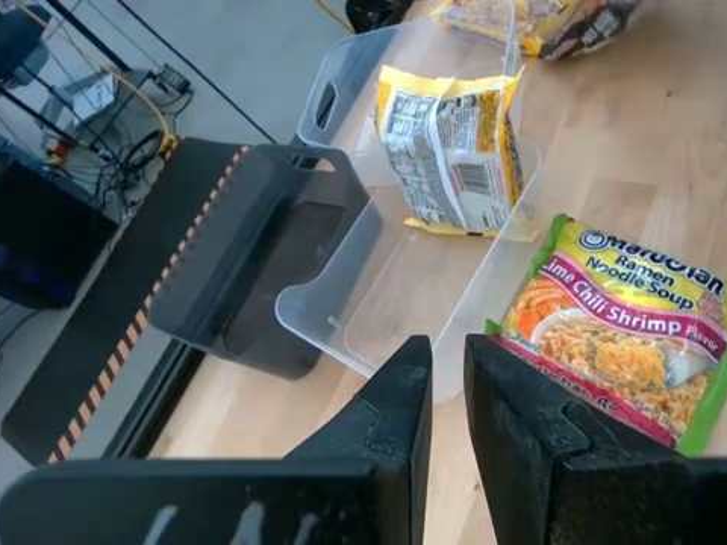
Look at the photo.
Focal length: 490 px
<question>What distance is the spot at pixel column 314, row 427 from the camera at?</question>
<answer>15.7 in</answer>
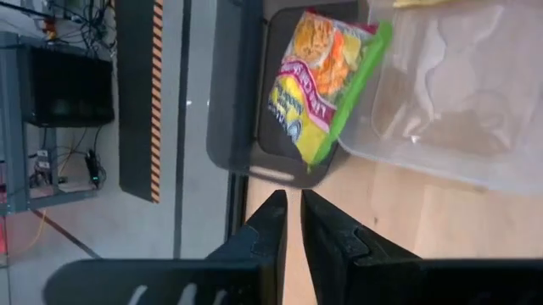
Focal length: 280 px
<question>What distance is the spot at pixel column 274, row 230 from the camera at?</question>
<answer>2.7 in</answer>
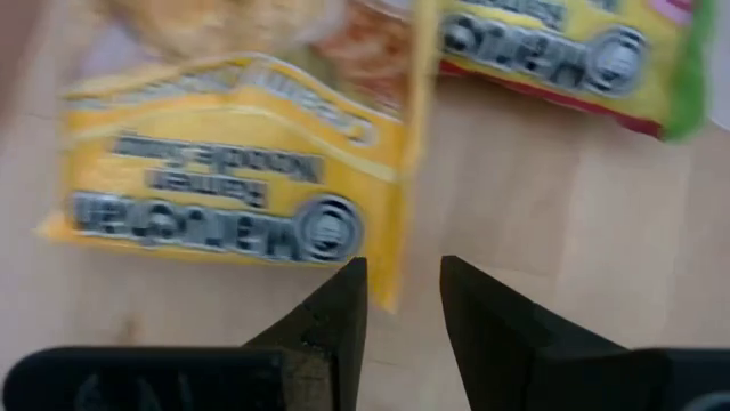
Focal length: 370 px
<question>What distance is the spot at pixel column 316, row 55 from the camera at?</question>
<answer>4.4 in</answer>
